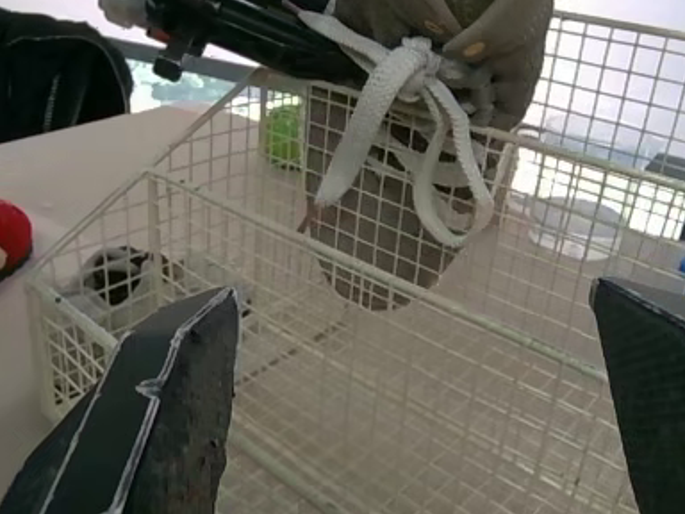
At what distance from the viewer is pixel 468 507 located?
0.339m

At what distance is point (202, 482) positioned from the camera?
3.20 inches

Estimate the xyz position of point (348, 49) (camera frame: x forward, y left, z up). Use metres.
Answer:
(0.279, -0.002, 0.084)

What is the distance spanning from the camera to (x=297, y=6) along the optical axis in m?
0.301

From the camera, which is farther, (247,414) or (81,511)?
(247,414)

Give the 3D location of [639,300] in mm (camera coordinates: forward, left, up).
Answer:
(88, -38, -6)

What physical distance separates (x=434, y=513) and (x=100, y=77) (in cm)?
74.2

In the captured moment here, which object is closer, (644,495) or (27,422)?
(644,495)

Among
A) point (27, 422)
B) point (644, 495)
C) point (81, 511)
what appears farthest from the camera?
point (27, 422)

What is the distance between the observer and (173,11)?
0.969 ft

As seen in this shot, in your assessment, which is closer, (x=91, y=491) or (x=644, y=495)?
(x=91, y=491)

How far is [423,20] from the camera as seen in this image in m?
0.247

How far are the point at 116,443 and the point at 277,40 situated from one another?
25.4 centimetres

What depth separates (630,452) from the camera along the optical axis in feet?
0.293

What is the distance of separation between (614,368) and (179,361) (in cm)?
5.9

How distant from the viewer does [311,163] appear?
330mm

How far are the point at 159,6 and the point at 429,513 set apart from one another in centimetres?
26.0

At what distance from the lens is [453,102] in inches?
10.11

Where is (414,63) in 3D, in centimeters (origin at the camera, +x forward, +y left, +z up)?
(24.7, -2.5, 6.9)

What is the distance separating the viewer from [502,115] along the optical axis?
27.5 centimetres

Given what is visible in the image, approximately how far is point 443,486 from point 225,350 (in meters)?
0.280

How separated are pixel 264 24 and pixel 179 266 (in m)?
0.177

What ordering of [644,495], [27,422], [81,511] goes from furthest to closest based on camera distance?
1. [27,422]
2. [644,495]
3. [81,511]
